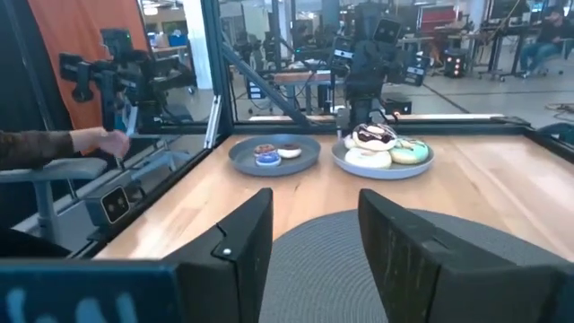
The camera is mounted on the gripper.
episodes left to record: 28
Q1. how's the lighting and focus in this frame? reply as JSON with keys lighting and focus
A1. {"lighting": "bright indoor", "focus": "slightly soft"}

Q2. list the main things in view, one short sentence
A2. Gripper fingers, a wooden table, a dark round mat, two grey plates, donuts, robot arms, a metal frame and a person's arm.

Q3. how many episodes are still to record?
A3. 28 episodes

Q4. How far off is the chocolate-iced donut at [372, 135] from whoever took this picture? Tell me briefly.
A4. The camera sees the chocolate-iced donut at [372, 135] at a depth of 53.3 cm.

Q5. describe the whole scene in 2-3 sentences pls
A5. A dark gripper with two open fingers faces a light wooden table with a dark round mat and two grey plates of donuts. Other robot arms stand behind and to the left, and a person's arm reaches in at the left edge. The background is a busy workshop or lab space with people and equipment.

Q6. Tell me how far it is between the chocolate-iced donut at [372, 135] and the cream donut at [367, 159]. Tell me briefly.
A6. distance from the chocolate-iced donut at [372, 135] to the cream donut at [367, 159] is roughly 5.3 cm

